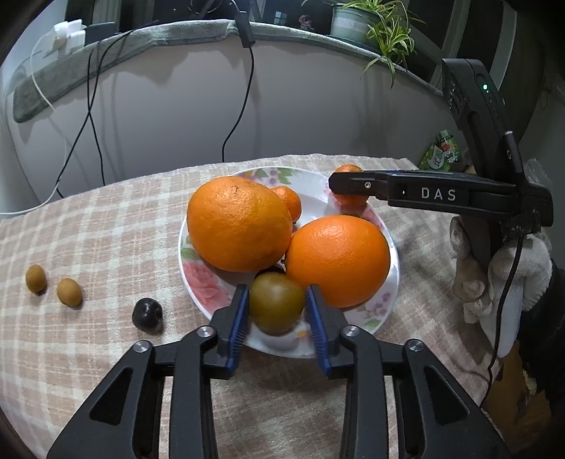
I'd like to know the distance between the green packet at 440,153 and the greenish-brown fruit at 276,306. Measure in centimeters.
82.6 centimeters.
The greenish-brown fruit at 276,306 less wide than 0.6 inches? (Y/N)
N.
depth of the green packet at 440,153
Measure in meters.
0.584 meters.
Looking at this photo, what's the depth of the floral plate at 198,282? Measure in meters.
0.131 meters.
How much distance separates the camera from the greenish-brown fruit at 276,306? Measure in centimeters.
10.8 centimeters.
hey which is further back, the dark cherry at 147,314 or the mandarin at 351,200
The mandarin.
